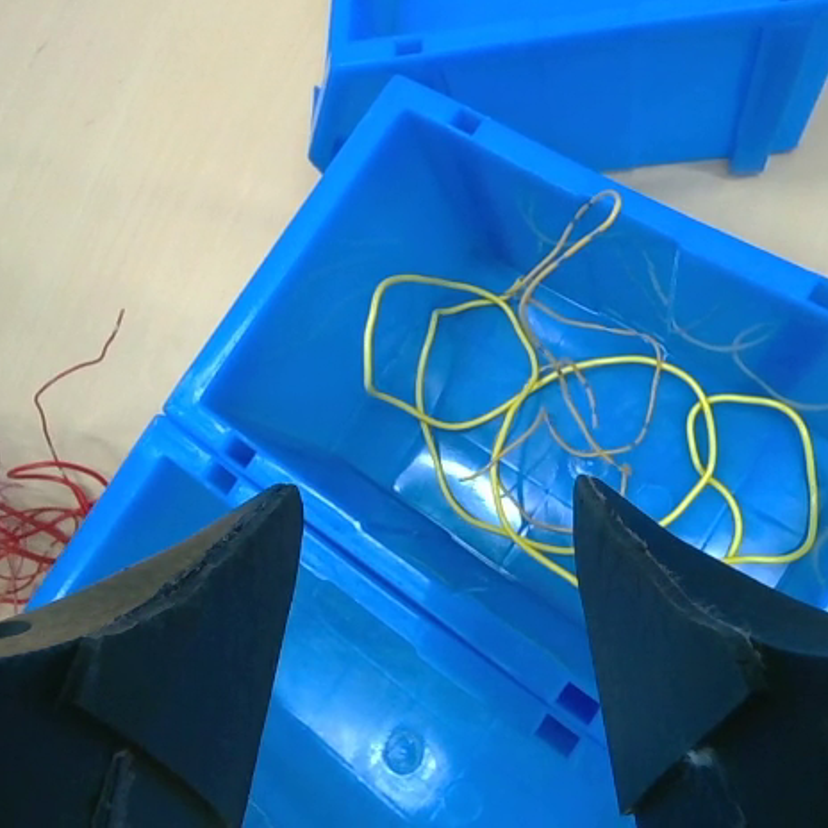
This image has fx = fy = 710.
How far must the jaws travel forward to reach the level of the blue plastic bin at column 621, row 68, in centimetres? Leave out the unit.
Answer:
19.3
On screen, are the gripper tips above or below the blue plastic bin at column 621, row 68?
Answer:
below
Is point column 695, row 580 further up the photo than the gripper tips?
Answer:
no
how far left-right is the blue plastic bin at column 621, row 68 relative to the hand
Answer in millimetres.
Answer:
right: 69
